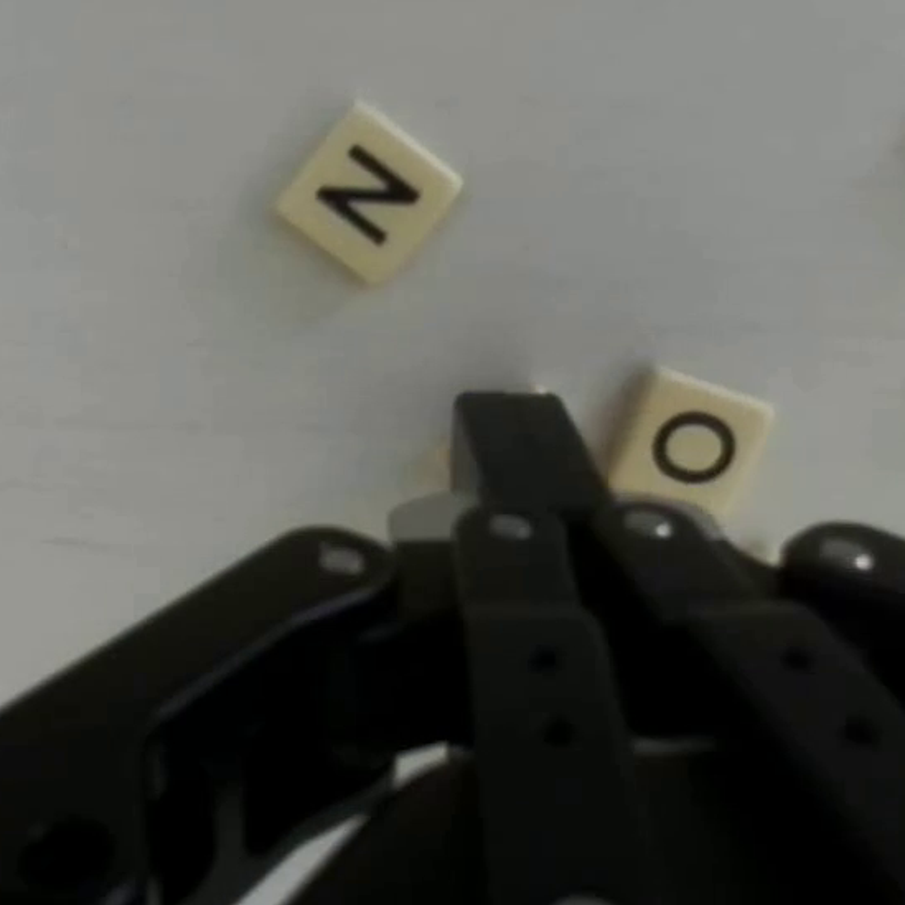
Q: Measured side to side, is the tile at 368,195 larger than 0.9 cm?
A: Yes.
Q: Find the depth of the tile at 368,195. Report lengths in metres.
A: 0.164 m.
